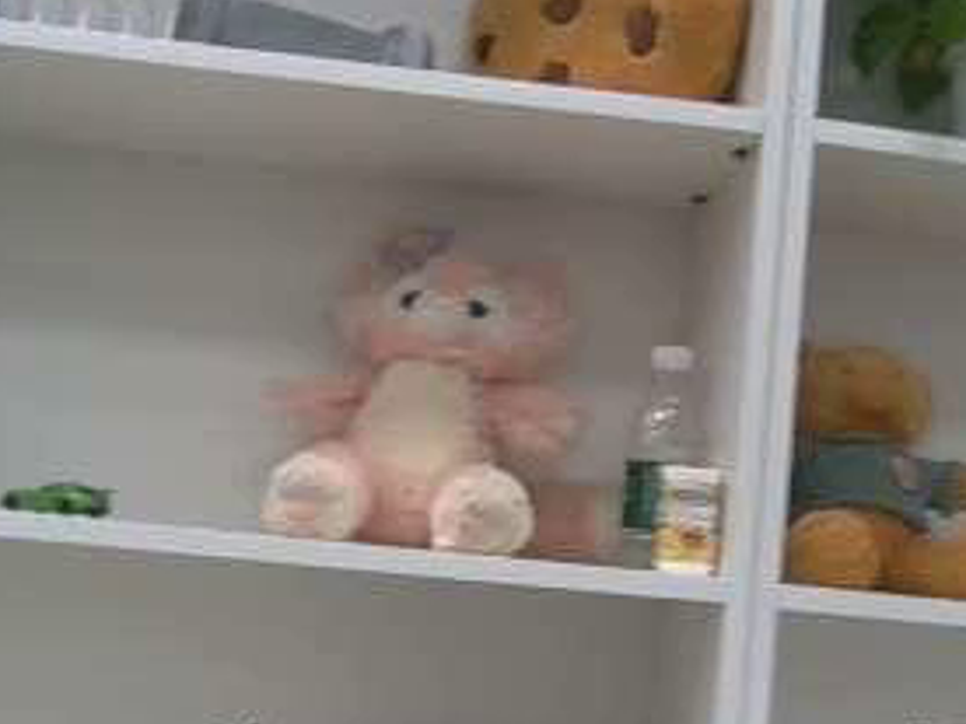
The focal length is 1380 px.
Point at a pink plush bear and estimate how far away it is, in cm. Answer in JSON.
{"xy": [435, 431], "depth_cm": 107.7}
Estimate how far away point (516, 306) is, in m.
1.14
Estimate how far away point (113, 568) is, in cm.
117.3
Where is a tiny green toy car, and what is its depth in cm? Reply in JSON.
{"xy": [54, 498], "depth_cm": 99.7}
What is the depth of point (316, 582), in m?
1.19
